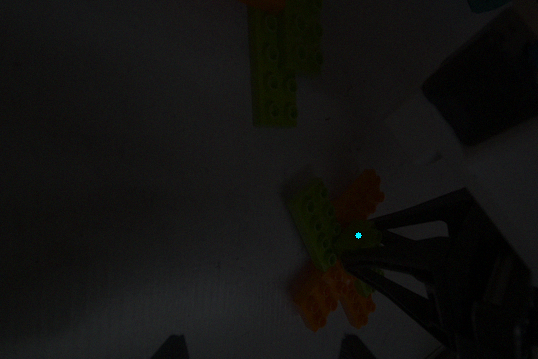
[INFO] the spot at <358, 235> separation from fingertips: 5.1 in
